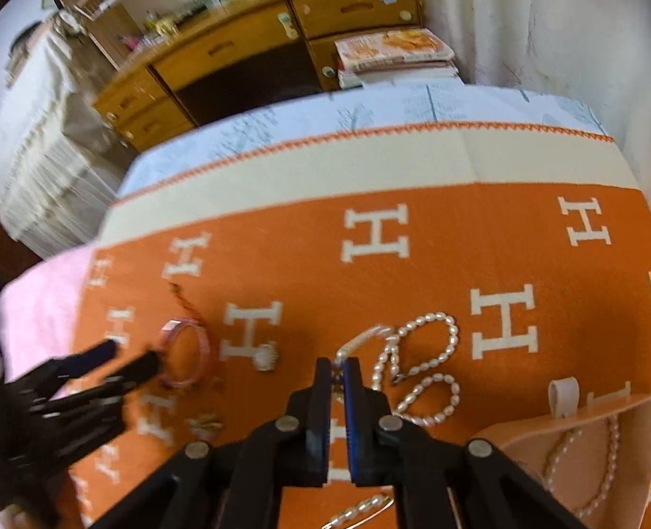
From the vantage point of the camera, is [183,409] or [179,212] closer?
[183,409]

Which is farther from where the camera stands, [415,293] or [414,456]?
[415,293]

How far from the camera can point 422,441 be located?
63 mm

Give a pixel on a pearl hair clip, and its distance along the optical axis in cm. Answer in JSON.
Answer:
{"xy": [359, 517], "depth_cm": 12.8}

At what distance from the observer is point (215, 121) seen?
3.382 feet

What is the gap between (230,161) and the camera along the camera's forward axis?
29.4cm

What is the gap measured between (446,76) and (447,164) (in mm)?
469

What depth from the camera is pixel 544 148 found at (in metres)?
0.195

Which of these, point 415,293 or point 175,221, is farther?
point 175,221

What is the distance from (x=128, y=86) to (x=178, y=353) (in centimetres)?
105.9

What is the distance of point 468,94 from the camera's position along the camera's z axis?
0.249 metres

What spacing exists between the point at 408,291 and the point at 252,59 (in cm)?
93.2

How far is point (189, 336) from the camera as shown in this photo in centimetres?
21.7

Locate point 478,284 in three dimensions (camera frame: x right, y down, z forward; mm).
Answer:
(99, 12, 169)

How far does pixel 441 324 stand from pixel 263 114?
1.020ft

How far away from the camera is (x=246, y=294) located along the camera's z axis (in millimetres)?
216

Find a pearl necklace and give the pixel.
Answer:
[451, 349]

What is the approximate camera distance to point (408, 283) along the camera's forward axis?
0.184 metres

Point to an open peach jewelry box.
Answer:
[639,482]

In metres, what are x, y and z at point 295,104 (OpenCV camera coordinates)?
(-0.037, -0.192, 0.311)
